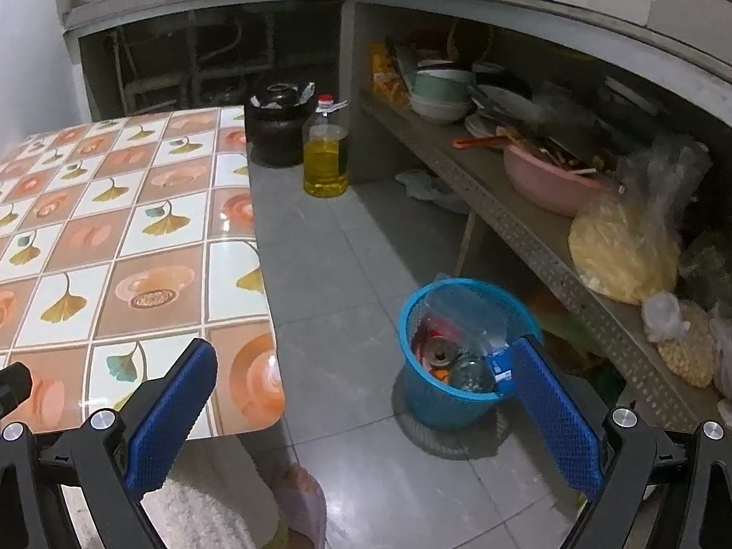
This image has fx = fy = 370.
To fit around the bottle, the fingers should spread 6 in.
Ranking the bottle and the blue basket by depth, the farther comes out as the bottle.
